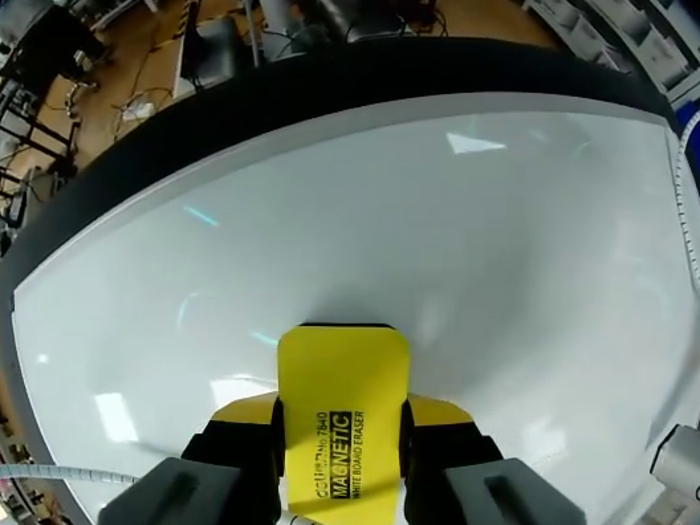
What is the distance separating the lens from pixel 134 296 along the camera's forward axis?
5.02 inches

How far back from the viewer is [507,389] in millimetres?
118

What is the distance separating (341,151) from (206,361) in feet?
0.417

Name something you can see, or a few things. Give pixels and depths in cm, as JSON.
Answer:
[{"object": "yellow eraser", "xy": [342, 378], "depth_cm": 8.8}]

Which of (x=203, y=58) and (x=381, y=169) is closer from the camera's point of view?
(x=381, y=169)

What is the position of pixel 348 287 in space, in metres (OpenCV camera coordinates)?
(-0.001, 0.011, 0.126)

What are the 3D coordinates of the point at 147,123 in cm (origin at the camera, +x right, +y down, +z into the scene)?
(-14.6, -10.4, 14.6)

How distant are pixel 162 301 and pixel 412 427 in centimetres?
13.7

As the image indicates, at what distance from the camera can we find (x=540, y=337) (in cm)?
12.1

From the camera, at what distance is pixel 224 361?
0.403 ft

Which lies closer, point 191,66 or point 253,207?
point 253,207

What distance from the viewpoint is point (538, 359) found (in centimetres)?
11.9

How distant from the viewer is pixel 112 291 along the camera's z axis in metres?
0.128

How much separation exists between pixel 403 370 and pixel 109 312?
6.91 inches

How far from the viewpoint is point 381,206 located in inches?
5.12

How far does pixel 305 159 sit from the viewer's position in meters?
0.134

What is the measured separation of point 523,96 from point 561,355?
0.167m
